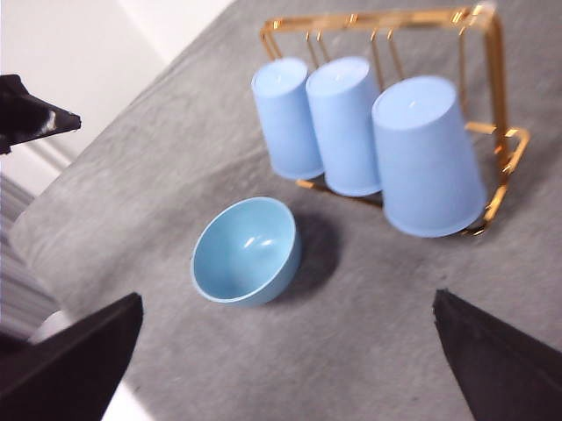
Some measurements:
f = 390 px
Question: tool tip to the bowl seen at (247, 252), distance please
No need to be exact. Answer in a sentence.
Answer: It's 323mm.

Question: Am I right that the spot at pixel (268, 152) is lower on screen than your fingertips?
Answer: No.

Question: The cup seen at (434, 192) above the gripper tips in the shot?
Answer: Yes.

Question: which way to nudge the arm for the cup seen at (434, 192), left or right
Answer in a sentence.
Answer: That's right.

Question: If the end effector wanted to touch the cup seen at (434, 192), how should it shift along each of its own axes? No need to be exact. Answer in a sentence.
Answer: The gripper should go 108mm right, 23mm down and 175mm forward.

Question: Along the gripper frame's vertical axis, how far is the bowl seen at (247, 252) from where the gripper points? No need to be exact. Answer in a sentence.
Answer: The gripper should go 133mm down.

